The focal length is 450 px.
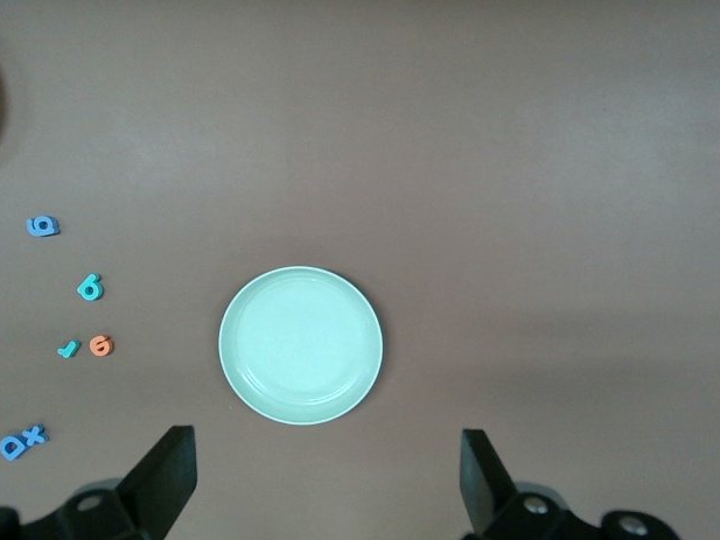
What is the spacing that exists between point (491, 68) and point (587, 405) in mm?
431

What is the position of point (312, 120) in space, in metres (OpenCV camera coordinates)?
(-0.057, -0.177, 0.536)

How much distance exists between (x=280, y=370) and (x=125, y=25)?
452mm

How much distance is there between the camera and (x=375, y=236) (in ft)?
1.806

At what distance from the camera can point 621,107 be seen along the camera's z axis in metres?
0.522

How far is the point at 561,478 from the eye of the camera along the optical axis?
1.904ft

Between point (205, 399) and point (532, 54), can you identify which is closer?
point (532, 54)

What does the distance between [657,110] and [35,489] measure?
3.055 feet

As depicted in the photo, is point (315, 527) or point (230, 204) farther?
point (315, 527)

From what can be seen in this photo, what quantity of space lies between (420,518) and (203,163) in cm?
53.6

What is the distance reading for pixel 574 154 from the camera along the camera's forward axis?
0.530m

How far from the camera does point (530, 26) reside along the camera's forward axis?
20.26 inches

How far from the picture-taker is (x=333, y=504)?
23.51 inches

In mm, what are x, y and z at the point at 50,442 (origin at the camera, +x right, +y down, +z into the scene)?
(-416, 232, 601)

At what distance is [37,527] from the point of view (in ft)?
0.340

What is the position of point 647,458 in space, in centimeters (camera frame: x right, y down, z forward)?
(37.1, 24.4, 57.3)

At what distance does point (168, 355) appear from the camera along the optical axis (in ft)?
1.899

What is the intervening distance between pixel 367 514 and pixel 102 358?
1.329ft

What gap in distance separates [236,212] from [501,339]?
36.3 centimetres

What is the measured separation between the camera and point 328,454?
58.8 cm

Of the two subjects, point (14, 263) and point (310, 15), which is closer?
point (310, 15)
